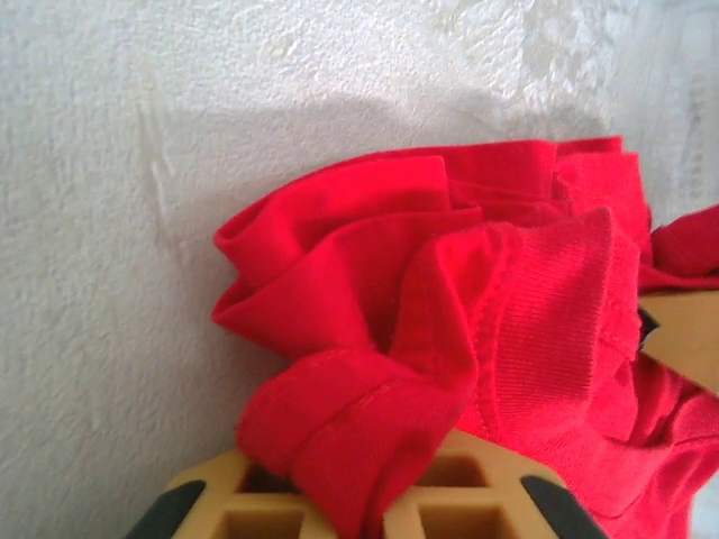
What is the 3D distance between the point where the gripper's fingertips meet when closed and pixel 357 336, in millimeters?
32

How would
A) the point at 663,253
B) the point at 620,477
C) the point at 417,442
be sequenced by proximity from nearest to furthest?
the point at 417,442 < the point at 620,477 < the point at 663,253

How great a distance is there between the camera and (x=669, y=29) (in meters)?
0.214

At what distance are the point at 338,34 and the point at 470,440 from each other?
8.0cm

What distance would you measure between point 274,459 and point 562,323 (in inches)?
2.26

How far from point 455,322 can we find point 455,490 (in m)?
0.024

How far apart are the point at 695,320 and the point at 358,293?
132mm

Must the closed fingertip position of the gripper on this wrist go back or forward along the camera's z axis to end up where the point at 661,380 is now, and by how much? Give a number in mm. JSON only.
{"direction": "forward", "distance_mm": 49}

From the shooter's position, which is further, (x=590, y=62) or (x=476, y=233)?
(x=590, y=62)

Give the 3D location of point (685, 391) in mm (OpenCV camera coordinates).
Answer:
(112, 42, 147)

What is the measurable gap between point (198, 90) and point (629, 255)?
0.101m

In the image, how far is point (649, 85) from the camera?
8.06 inches

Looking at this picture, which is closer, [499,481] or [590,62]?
[499,481]

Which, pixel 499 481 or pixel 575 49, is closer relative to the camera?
pixel 499 481

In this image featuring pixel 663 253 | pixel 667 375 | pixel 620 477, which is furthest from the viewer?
pixel 663 253

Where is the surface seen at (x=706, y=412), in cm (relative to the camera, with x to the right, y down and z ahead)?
(12.0, 5.0, 14.8)

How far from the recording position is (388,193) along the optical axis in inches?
3.22

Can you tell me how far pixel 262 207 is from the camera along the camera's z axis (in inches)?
3.01

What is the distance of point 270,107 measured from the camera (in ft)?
0.256

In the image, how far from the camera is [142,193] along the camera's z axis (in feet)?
0.215

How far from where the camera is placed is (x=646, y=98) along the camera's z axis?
0.666 feet

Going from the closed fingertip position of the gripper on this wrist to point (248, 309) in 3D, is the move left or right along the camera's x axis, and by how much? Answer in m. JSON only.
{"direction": "left", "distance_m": 0.017}

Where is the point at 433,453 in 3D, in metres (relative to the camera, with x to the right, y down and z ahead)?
(0.011, 0.026, 0.061)

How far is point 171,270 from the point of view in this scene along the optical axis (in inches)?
2.74

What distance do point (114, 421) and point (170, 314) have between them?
0.058 feet

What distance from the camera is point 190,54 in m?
0.068

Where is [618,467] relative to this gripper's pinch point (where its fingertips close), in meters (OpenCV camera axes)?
(0.073, 0.022, 0.028)
